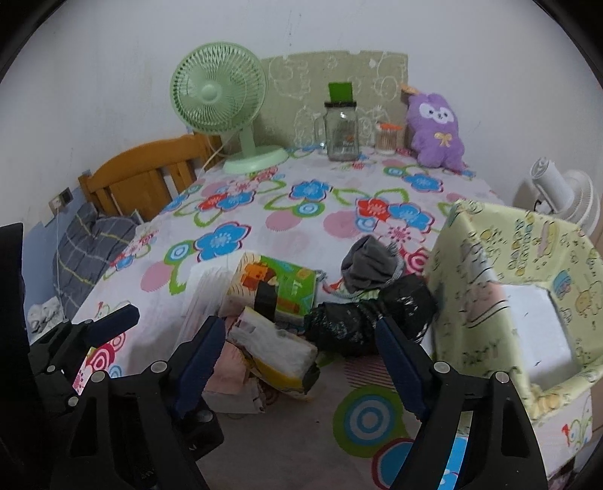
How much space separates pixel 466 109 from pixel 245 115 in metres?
0.58

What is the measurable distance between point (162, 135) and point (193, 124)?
0.37m

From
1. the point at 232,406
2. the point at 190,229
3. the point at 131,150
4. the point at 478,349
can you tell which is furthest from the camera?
the point at 131,150

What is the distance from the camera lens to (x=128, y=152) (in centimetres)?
65.9

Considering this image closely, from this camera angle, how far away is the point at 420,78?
0.40m

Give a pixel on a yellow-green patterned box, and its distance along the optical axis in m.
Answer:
[486,241], 0.153 m

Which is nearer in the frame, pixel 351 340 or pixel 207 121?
pixel 351 340

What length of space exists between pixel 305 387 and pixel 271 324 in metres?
0.04

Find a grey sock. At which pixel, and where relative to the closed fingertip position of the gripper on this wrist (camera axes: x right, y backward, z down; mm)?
[371,266], offset (60, -62, -30)

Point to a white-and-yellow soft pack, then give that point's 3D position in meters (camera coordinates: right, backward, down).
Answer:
[275, 351], at (-0.012, -0.111, 0.047)

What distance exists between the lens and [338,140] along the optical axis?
0.45m

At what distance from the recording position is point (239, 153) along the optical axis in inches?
22.72

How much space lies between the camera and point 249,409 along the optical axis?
137 mm

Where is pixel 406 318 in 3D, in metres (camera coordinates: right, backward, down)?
(0.079, -0.156, 0.045)

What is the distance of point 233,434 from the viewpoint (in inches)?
5.21

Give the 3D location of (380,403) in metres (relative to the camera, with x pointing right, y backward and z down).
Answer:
(0.059, -0.139, 0.107)

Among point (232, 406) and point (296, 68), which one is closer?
point (232, 406)

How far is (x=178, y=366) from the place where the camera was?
0.229ft

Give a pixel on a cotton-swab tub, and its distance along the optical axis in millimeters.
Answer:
(386, 141), 489 millimeters

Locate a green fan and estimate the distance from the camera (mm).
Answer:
(218, 98), 354 mm

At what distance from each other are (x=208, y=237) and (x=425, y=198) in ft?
1.16

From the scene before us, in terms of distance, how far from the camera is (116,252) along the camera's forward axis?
68.6cm

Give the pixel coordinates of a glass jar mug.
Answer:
[341, 132]
